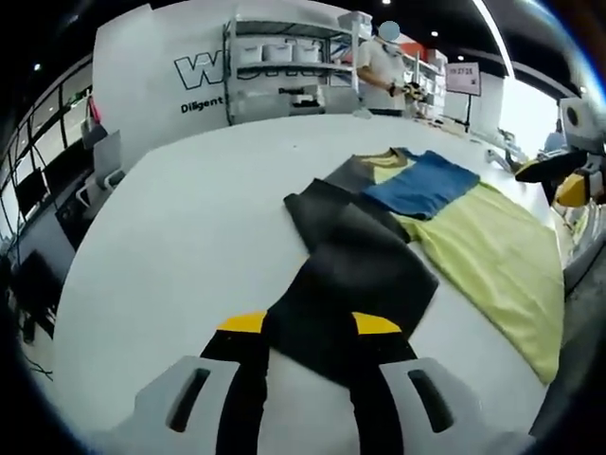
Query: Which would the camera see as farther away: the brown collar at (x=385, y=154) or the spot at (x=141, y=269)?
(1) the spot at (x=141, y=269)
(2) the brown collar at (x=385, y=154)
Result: 2
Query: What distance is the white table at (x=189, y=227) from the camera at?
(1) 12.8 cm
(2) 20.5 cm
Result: 2
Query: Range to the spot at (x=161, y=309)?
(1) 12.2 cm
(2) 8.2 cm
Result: 1
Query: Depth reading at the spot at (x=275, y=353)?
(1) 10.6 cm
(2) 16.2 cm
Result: 1
